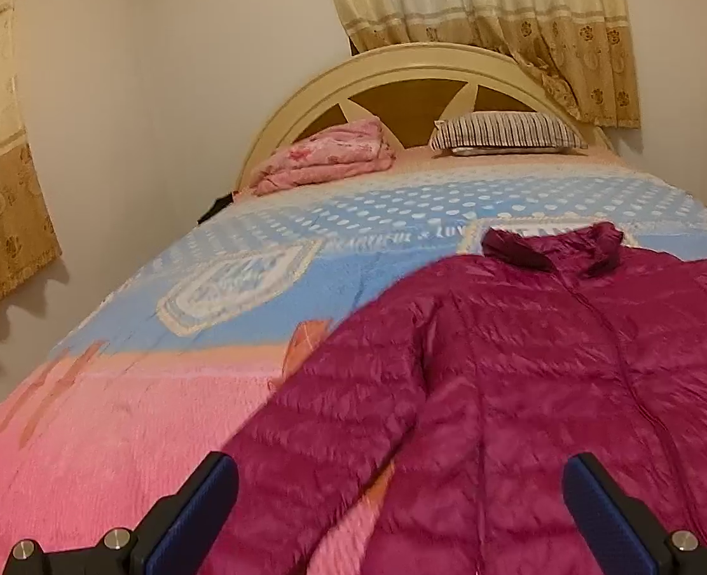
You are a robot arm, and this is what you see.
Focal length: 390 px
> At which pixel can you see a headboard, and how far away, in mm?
(421, 70), 1606 mm
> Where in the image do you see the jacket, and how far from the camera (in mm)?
(553, 413), 258 mm
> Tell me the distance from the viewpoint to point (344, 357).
about 388 mm
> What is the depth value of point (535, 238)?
about 569 mm
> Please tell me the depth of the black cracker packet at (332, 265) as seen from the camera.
not in frame
